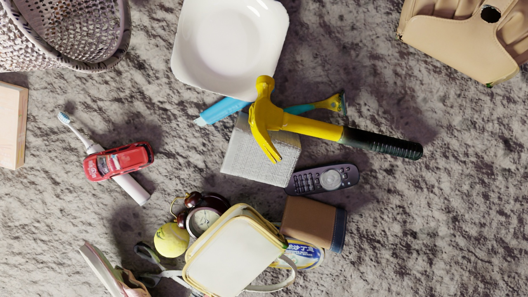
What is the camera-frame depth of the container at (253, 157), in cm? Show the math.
Opposite edges: (228, 141), (296, 163)
Real size across the view ≈ 11.9 cm
Apparent size = √((296 - 228)² + (163 - 141)²) = 71 px
Focal length ≈ 380 px
Distance = focal length × real size / apparent size = 380 × 11.9 / 71 = 63.7 cm
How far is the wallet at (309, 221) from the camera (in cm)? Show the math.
Opposite edges: (283, 214), (345, 233)
Real size across the view ≈ 11.6 cm
Apparent size = √((345 - 283)² + (233 - 214)²) = 65 px
Distance = focal length × real size / apparent size = 380 × 11.6 / 65 = 67.8 cm
